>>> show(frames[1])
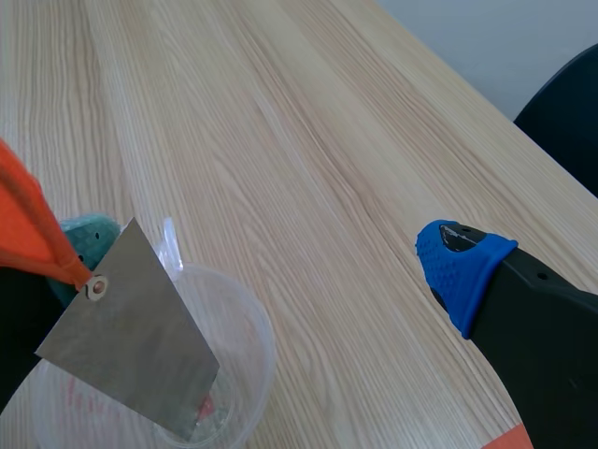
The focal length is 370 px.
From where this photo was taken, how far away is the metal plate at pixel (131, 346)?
Approximately 11.3 cm.
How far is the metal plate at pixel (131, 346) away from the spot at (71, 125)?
33.1 cm or so.
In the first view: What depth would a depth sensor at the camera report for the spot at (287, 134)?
Close to 37.5 cm.
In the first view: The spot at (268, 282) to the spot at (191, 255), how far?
They're about 6.4 cm apart.
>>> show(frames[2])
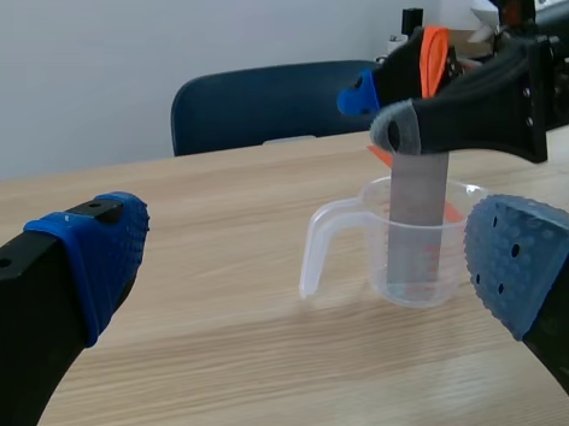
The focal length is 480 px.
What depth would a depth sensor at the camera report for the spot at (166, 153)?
That's 127.4 cm.
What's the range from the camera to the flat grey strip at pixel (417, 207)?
Looks like 38.9 cm.
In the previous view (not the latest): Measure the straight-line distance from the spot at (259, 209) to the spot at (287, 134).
I get 10.1 cm.
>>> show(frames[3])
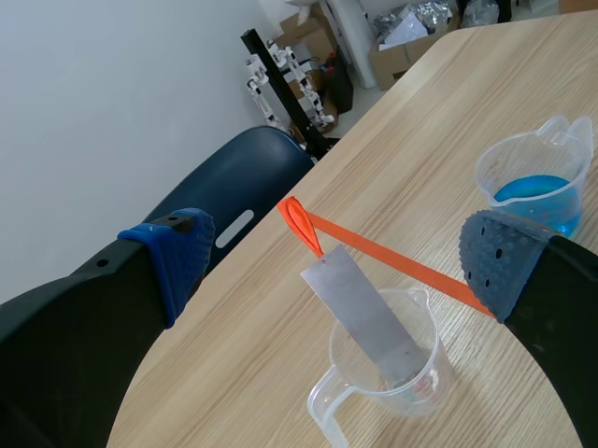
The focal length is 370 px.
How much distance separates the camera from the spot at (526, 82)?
Somewhere near 55.4 cm.
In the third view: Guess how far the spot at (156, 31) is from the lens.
Approximately 140.4 cm.
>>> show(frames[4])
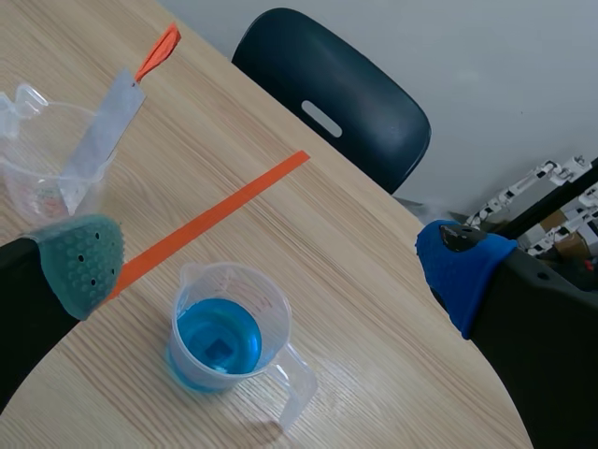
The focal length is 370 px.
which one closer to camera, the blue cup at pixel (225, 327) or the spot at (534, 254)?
The blue cup at pixel (225, 327) is nearer the lens.
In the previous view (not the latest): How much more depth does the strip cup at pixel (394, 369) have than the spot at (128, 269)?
26.0 cm more distance.
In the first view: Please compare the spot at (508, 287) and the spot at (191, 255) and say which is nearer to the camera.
The spot at (508, 287) is closer to the camera.
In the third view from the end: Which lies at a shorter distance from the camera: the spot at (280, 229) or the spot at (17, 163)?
The spot at (280, 229) is closer to the camera.
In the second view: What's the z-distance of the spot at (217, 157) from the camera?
70.6 cm or so.
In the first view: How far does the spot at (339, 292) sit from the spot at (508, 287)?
19.9 cm or so.
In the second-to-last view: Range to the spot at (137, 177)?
Roughly 121.3 cm from the viewpoint.
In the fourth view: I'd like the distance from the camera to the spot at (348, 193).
It's 57.3 cm away.
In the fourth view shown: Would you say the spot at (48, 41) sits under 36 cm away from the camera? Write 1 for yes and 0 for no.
0
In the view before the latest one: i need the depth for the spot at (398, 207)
That's 51.5 cm.
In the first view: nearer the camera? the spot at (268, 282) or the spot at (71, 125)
the spot at (268, 282)
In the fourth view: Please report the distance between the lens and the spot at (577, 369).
Around 6.5 cm.
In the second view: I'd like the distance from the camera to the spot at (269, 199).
It's 58.0 cm away.
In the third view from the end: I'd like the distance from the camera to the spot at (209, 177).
I'd estimate 64.6 cm.
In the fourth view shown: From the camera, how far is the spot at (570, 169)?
Somewhere near 153.6 cm.
